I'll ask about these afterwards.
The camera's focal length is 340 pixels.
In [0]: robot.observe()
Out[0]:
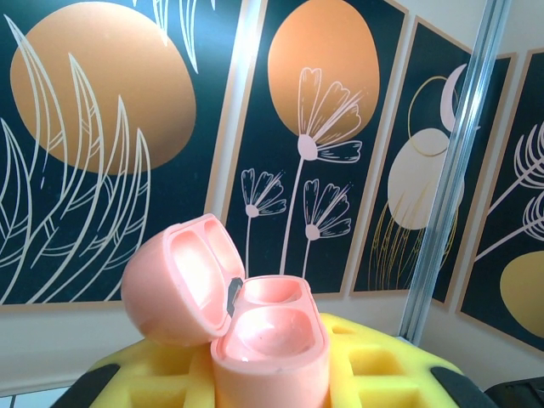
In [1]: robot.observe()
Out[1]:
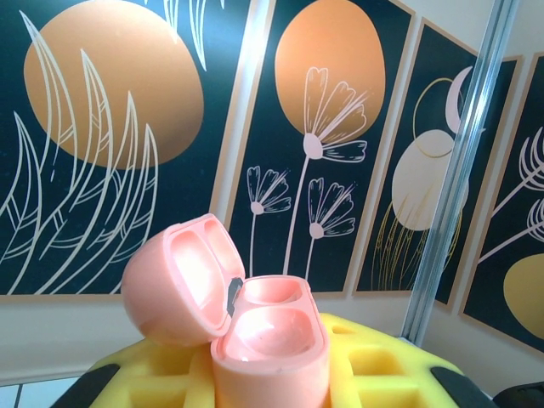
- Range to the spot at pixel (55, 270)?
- around 47.6cm
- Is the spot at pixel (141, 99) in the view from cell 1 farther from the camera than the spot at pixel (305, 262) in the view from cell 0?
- no
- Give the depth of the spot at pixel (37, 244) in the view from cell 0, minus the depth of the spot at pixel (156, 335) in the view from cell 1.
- 39.0cm
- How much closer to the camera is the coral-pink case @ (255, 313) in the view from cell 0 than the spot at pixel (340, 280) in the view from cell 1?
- 68.2cm
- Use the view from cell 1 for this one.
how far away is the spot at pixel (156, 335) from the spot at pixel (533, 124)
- around 91.9cm
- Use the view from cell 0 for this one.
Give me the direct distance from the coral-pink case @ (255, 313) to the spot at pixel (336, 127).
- around 62.7cm
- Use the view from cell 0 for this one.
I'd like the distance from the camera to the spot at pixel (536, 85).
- around 72.3cm
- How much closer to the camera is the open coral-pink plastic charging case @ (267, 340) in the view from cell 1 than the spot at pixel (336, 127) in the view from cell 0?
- 59.0cm
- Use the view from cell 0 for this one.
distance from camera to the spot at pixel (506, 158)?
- around 75.7cm
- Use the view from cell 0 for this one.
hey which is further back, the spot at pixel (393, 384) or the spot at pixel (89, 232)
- the spot at pixel (89, 232)
